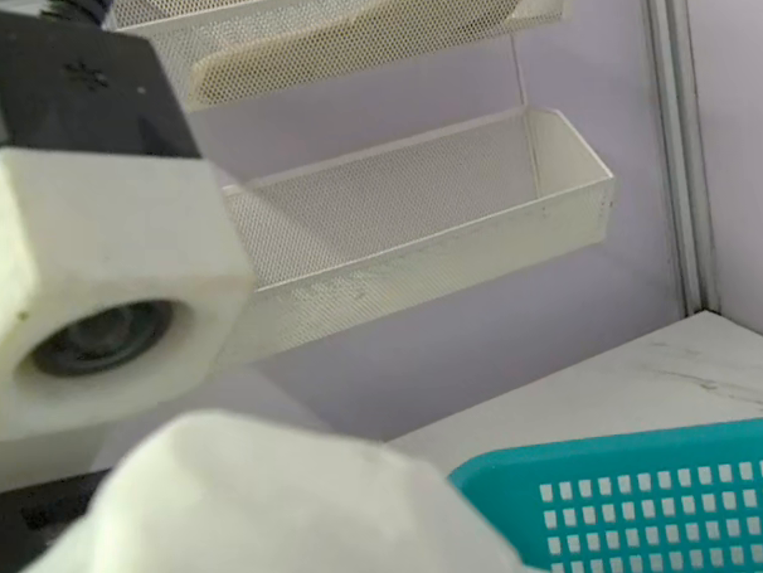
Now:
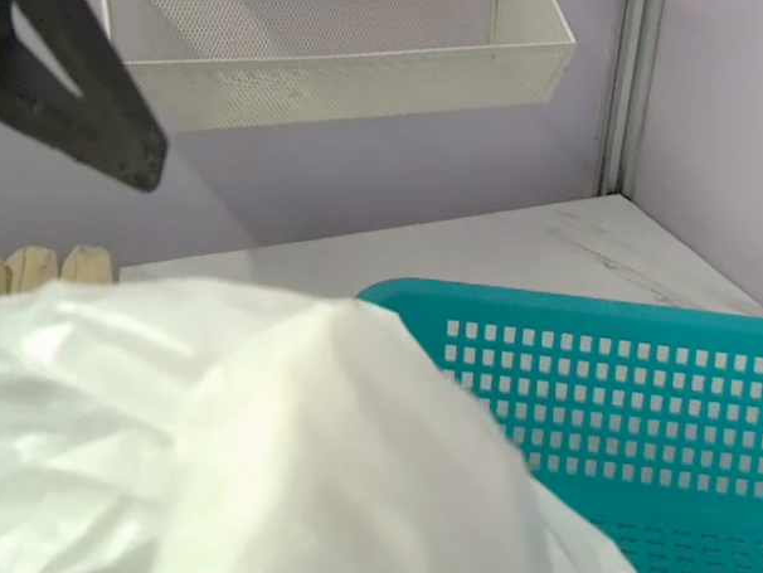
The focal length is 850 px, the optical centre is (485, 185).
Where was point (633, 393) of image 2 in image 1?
[747, 519]
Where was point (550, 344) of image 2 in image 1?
[649, 486]
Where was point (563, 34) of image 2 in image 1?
[600, 171]
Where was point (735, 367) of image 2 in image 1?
out of view
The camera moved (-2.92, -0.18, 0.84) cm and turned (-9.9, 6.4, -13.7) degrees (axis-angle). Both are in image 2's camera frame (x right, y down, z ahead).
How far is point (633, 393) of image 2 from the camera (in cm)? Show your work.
Match in image 1: (747, 519)
Lens distortion: small, but non-square pixels can throw off triangulation
Depth by eye: about 47.1 cm
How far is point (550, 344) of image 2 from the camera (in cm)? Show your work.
Match in image 1: (649, 486)
Lens distortion: small, but non-square pixels can throw off triangulation
Depth by eye: about 47.0 cm
